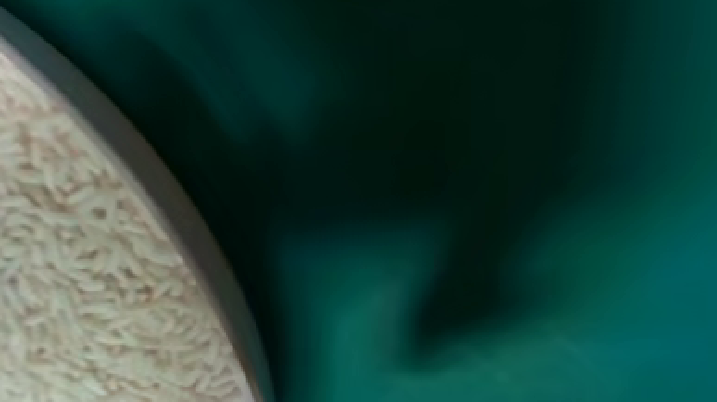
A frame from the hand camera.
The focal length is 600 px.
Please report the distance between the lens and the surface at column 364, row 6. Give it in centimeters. 9.2 cm.
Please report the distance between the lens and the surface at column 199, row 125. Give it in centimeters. 10.4 cm.
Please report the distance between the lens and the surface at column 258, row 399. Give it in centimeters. 11.0 cm.
